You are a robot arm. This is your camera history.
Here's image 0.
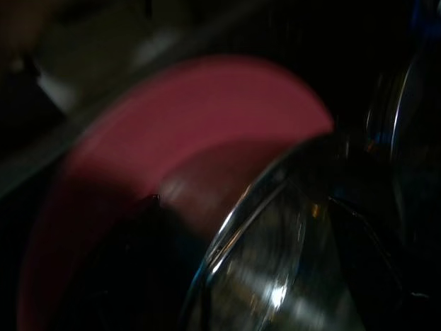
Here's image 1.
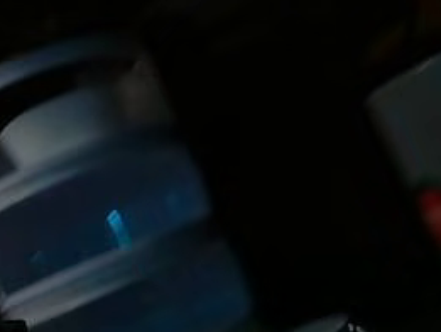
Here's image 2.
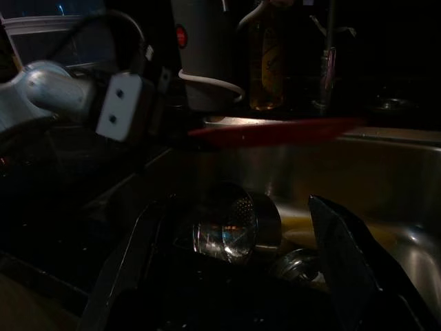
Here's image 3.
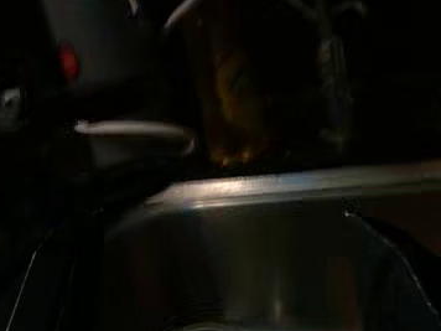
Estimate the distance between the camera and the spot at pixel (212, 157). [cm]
58.4 cm
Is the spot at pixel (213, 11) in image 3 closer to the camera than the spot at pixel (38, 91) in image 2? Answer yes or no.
no
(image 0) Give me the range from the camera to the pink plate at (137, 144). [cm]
11.7 cm
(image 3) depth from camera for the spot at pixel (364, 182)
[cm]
50.4 cm
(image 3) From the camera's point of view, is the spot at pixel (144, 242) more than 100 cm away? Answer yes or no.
no
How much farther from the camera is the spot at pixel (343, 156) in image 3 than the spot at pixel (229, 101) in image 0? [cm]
39.9 cm
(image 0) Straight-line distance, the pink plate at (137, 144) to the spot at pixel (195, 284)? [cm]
6.2 cm
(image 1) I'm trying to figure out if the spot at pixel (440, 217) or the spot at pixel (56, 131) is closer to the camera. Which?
the spot at pixel (440, 217)
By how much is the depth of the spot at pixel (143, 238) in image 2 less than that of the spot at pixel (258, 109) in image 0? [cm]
7.2 cm
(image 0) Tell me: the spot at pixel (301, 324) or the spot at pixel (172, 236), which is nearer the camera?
the spot at pixel (172, 236)
